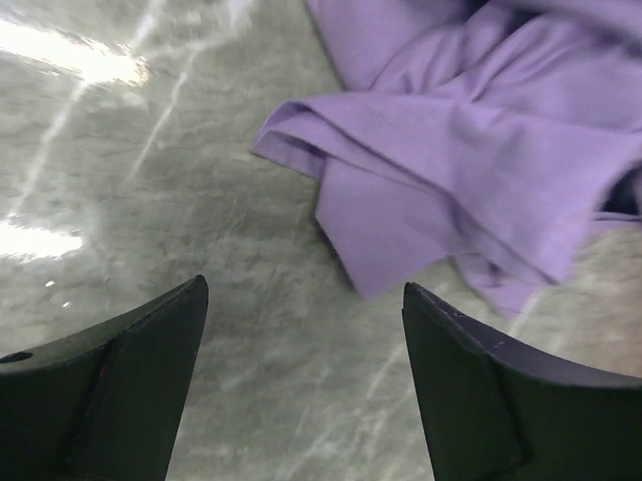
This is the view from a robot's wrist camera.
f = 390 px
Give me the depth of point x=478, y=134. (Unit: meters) 0.160 m
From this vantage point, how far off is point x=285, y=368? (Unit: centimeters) 20.7 cm
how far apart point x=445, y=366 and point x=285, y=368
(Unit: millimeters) 125 mm
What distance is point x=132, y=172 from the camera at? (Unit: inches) 6.2 in
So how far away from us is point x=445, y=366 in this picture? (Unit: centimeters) 9.8 cm
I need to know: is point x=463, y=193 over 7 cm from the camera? Yes
